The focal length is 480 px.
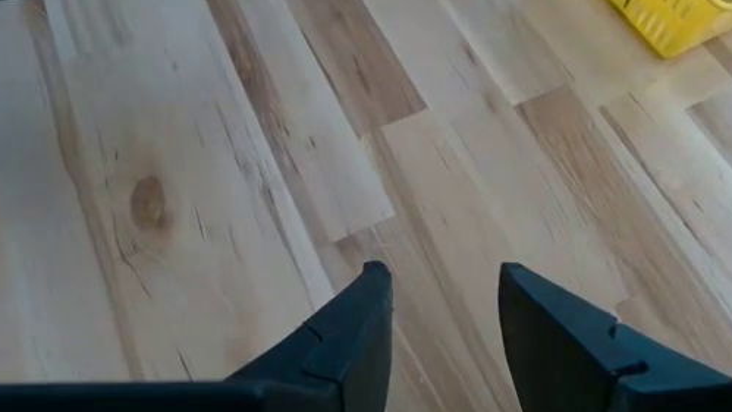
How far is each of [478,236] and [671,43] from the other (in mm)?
164

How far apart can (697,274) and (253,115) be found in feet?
0.80

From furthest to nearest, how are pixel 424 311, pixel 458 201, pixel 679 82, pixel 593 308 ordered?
pixel 679 82 → pixel 458 201 → pixel 424 311 → pixel 593 308

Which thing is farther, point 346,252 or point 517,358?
point 346,252

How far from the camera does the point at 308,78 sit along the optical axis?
275 mm

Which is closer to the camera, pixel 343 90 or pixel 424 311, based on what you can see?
pixel 424 311

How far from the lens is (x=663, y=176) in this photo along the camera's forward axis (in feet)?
0.79

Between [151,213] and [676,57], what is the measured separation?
1.024 ft

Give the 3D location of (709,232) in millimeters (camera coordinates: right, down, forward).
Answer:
(177, 14, 229)

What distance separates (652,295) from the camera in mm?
218

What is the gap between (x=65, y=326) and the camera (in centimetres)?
22.5

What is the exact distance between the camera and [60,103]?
0.27m

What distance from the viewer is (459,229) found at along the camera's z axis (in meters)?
0.24

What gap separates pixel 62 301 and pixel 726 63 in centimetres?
38.5

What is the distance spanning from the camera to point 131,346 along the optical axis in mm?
220

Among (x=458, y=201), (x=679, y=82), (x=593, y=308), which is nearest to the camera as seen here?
(x=593, y=308)

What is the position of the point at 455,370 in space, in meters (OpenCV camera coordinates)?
(0.040, 0.073, 0.210)

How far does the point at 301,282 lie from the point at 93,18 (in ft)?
0.69

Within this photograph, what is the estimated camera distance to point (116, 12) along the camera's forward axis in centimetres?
29.9

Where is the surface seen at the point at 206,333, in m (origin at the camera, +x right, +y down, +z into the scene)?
(-0.071, 0.058, 0.221)

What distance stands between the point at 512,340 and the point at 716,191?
0.22m

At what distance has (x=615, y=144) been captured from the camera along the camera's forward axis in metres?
0.25
